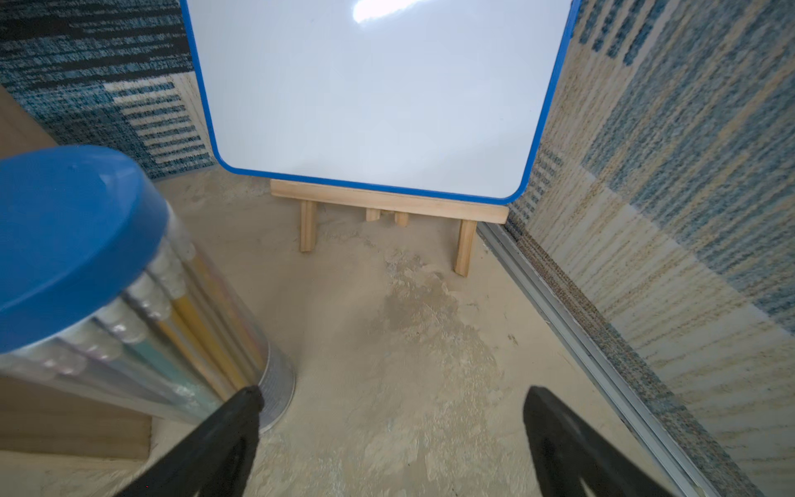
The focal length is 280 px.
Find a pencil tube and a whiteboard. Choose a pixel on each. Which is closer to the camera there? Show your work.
Pencil tube: at (78, 240), depth ≈ 7.9 cm
Whiteboard: at (378, 94), depth ≈ 23.4 cm
Depths: 7.9 < 23.4
Closer to the camera: pencil tube
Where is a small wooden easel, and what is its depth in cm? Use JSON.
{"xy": [387, 202], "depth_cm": 26.4}
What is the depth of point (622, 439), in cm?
24.1
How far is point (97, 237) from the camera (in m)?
0.080
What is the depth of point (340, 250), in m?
0.333
